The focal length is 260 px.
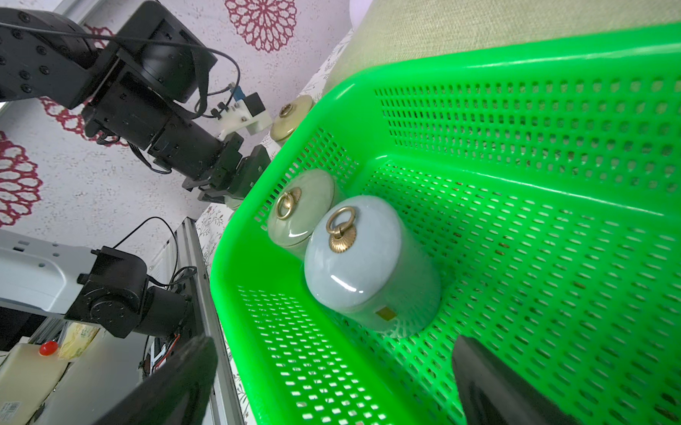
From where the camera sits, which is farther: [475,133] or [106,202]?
[106,202]

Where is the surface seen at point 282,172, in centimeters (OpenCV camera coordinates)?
(-6.7, -4.3, 29.0)

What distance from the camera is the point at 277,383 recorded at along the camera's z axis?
157mm

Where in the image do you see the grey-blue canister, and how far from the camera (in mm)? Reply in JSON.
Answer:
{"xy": [366, 260], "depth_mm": 162}

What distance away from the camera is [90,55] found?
219 millimetres

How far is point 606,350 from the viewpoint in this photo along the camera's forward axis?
0.152 meters

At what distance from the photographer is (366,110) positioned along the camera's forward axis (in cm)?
29.8

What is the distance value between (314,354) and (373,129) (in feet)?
0.773

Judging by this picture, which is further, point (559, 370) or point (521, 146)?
point (521, 146)

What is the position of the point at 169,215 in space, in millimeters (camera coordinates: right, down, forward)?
(-438, 6, 646)

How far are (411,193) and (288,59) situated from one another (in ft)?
1.846

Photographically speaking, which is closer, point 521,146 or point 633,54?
point 633,54

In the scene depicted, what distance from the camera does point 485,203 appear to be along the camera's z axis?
231 mm

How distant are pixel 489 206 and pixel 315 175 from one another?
15.8 cm

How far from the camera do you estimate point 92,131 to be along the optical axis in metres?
0.261

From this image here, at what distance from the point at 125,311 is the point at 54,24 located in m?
0.299

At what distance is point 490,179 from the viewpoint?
23.7cm

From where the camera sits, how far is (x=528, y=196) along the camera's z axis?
0.212m
